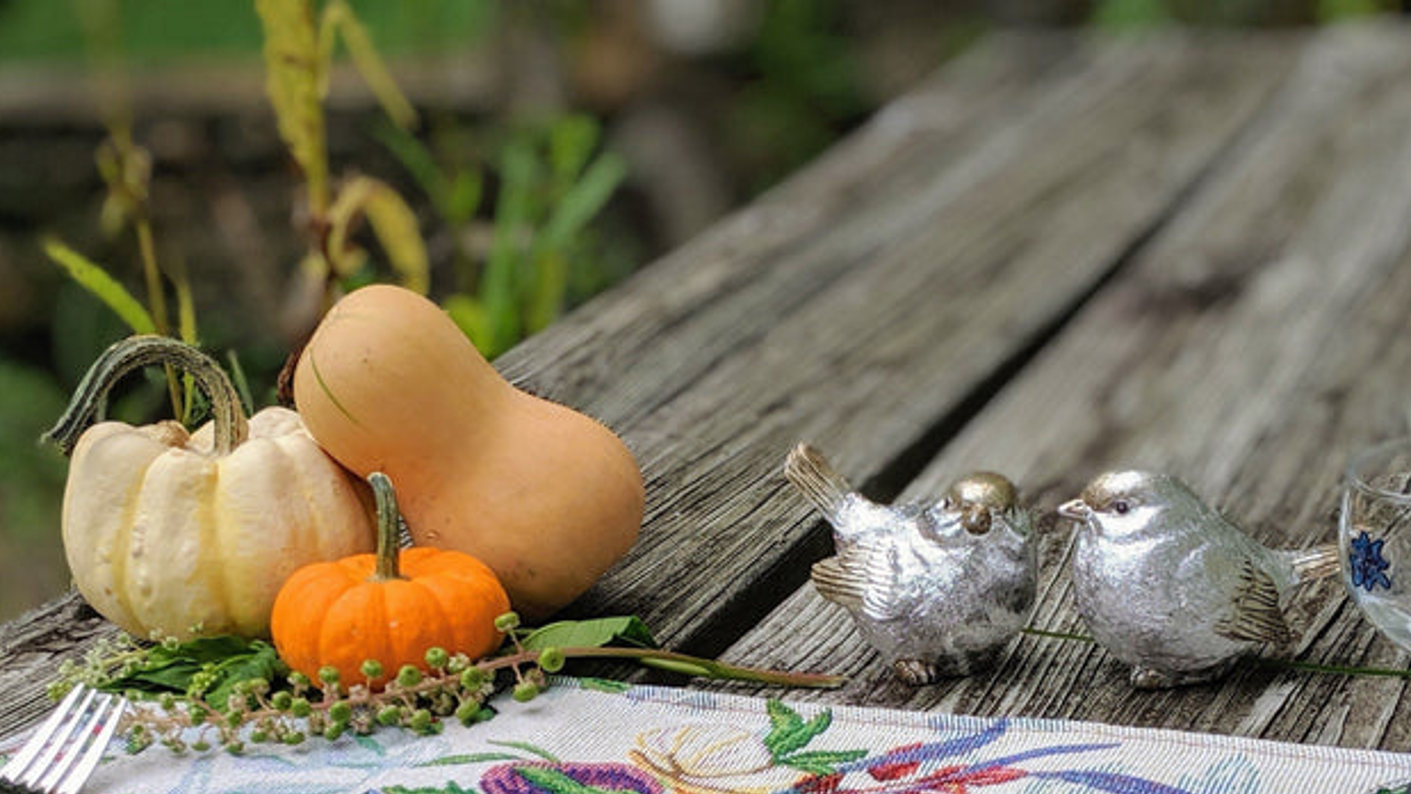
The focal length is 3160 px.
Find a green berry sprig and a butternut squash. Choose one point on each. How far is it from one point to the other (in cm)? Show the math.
Green berry sprig: at (359, 701), depth ≈ 98.2 cm
Butternut squash: at (470, 448), depth ≈ 105.1 cm
Gap in the image plane ≈ 9.2 cm
Depth gap = 105.1 − 98.2 = 6.9 cm
Distance = √(gap in the image plane² + depth gap²) = √(9.2² + 6.9²) = 11.5 cm
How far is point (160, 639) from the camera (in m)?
1.04
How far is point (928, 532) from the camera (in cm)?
98.9
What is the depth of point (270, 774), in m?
0.96
